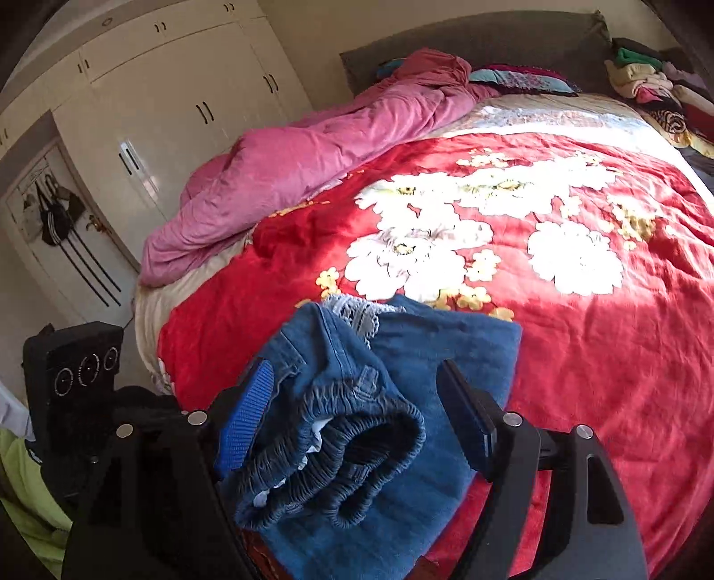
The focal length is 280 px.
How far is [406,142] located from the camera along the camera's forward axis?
0.667m

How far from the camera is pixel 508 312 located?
20.0 cm

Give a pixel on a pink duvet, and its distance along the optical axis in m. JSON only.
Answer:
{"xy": [313, 147], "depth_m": 0.564}

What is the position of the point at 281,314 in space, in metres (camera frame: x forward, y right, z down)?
(0.316, -0.087, 0.025)

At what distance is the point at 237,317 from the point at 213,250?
0.376m

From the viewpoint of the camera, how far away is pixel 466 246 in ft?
0.887

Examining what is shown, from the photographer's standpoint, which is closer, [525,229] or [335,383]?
[335,383]

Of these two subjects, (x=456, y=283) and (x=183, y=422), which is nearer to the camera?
(x=183, y=422)

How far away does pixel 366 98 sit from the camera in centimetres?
121.5

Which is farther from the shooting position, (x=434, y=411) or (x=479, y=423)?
(x=434, y=411)

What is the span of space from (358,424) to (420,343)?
74 millimetres

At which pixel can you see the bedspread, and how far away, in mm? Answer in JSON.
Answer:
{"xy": [580, 268], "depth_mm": 195}

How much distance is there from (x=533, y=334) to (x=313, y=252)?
299 mm

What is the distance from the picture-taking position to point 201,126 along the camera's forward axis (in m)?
1.757

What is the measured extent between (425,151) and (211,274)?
560 millimetres

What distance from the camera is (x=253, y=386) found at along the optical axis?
9.0cm

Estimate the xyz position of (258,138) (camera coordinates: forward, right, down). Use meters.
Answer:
(0.518, -0.215, -0.348)

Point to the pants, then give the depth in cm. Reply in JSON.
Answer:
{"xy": [402, 402], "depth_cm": 13.0}

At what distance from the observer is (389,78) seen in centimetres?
127.1

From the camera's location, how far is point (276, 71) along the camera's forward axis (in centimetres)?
205.3

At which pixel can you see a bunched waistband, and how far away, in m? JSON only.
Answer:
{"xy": [348, 464], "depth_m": 0.128}
